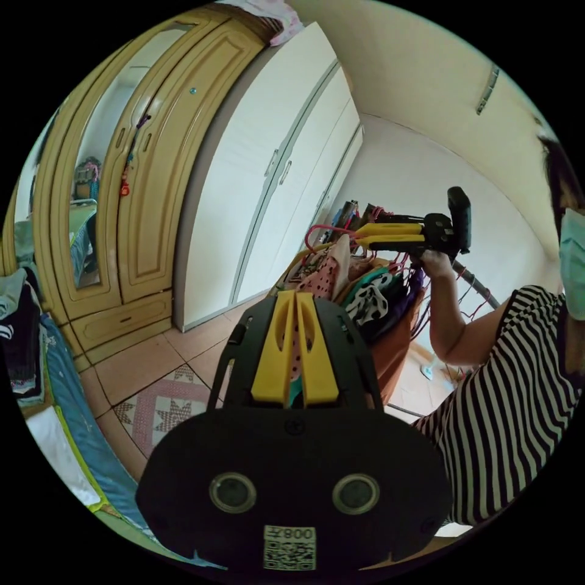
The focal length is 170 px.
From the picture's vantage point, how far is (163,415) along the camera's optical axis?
2.622 feet

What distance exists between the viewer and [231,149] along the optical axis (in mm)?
834

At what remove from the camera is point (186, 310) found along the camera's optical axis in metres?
1.361

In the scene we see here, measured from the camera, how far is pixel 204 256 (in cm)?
122.9

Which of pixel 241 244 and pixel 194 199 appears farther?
pixel 241 244

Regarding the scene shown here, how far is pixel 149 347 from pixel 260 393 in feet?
5.651

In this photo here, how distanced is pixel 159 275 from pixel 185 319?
50.4cm

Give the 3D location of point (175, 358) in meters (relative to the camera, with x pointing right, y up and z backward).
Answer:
(-1.044, -0.532, -1.222)

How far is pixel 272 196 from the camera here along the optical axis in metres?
1.432

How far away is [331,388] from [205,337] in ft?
5.906

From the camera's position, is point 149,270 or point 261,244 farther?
point 261,244

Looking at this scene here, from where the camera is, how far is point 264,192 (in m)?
1.332

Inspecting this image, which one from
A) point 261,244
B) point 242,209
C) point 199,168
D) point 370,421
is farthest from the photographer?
point 261,244

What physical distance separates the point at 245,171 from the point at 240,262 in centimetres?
87.1

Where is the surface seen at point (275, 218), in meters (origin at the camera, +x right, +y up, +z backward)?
(-0.207, 0.831, -1.684)

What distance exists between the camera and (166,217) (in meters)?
0.862

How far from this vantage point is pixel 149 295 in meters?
1.040

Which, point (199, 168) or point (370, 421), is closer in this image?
point (370, 421)

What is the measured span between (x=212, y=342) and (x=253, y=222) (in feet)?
4.030

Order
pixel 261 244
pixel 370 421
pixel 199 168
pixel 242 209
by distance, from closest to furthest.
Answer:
pixel 370 421
pixel 199 168
pixel 242 209
pixel 261 244

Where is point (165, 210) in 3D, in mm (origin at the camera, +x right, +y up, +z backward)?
(-835, 558, -825)

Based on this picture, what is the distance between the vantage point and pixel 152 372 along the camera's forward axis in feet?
3.265

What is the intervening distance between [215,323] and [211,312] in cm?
15.6
